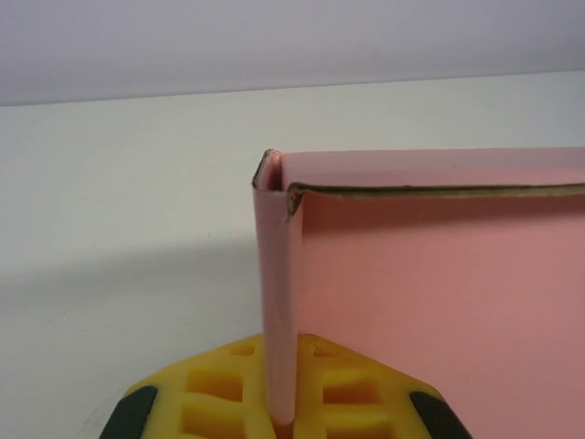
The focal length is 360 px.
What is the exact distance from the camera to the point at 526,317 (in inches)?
4.66

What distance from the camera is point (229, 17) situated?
45.3 cm

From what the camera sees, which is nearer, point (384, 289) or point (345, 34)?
point (384, 289)

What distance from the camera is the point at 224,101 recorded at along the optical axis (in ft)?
1.505

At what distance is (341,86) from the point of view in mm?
504

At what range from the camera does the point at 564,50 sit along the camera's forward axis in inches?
22.83

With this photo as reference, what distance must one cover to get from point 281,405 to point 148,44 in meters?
0.502

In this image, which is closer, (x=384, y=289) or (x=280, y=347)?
(x=280, y=347)

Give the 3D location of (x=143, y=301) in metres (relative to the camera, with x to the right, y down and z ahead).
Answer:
(-0.102, 0.057, 0.247)

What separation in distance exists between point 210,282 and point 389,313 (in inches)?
6.78

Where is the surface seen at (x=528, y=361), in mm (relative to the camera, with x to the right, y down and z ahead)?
(83, 49, 123)

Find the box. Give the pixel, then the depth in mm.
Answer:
(439, 293), 116 mm

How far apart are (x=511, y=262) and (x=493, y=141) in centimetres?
36.2

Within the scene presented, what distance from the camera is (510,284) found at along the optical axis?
0.380 feet

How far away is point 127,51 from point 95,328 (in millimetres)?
370

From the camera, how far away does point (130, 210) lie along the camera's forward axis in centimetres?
31.1

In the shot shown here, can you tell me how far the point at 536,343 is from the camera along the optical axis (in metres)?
0.121
